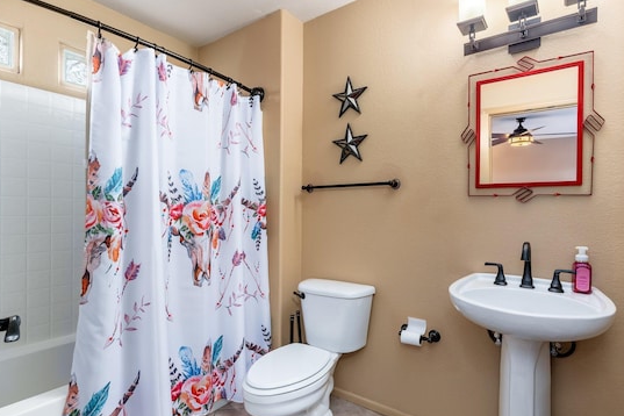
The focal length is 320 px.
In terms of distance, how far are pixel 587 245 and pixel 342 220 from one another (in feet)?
3.97

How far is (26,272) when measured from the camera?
6.36ft

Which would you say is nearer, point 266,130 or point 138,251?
point 138,251

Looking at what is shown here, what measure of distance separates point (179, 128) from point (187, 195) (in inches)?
14.0

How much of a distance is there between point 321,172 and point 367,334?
41.1 inches

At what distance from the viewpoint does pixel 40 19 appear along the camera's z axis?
189 cm

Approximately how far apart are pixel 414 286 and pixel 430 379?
0.49 metres

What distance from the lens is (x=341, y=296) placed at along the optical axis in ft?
5.71

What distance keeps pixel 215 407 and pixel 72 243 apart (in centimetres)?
135

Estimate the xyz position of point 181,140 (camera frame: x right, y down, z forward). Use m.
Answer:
(-0.68, -0.36, 1.73)

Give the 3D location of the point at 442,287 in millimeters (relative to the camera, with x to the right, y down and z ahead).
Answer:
(679, 413, 1588)

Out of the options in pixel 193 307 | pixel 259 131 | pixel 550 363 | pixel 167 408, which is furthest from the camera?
pixel 259 131

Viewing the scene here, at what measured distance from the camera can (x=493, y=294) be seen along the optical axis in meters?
1.31

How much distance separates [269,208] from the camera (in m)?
2.09

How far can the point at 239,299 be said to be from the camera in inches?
74.6

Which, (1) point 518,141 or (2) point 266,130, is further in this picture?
(2) point 266,130

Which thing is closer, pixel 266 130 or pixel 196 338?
pixel 196 338

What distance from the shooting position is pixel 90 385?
1.34 metres

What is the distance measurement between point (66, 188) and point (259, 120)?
1.27m

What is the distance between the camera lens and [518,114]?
138 centimetres

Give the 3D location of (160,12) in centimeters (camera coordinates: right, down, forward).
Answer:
(-97, -127, 215)

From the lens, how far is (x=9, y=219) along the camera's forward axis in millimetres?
1883

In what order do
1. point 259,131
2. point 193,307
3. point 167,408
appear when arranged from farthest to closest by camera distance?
point 259,131 > point 193,307 > point 167,408
